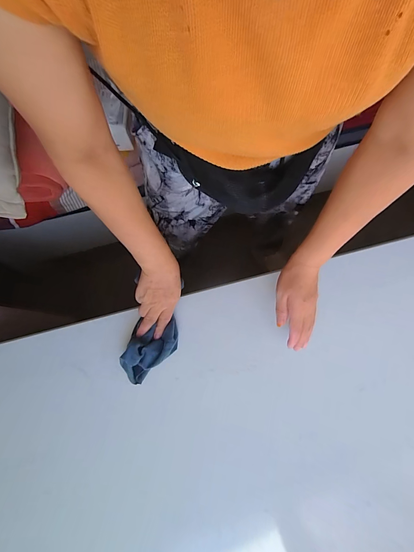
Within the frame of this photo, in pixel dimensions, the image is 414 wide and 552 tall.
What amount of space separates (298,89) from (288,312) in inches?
12.62

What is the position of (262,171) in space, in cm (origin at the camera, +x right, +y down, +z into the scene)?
(8.4, -15.6, 43.4)

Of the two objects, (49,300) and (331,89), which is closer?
(331,89)

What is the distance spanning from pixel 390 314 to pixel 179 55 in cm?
80.5

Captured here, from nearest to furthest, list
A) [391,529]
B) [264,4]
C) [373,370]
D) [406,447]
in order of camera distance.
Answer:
1. [264,4]
2. [391,529]
3. [406,447]
4. [373,370]

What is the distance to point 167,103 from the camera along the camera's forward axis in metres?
0.234

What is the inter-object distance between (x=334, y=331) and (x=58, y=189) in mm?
868

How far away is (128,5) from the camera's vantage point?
0.162 metres

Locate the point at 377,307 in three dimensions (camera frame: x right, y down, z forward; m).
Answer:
(0.467, 0.086, 0.792)

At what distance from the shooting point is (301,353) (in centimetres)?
82.7

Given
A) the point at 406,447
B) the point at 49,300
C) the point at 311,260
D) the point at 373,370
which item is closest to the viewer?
the point at 311,260

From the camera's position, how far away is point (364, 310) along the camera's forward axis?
0.812m

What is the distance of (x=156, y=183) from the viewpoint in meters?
0.587

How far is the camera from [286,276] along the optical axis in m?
0.459

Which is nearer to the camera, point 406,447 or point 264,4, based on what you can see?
point 264,4

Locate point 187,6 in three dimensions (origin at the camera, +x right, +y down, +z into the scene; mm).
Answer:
(-11, -155, 166)

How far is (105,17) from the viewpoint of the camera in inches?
6.53

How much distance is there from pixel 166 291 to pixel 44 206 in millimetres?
564

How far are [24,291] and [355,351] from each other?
107.7cm

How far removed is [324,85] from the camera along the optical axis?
22.1 cm

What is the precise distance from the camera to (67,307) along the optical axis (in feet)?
3.566

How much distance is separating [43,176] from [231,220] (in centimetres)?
65.1

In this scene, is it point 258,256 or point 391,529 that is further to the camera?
point 258,256
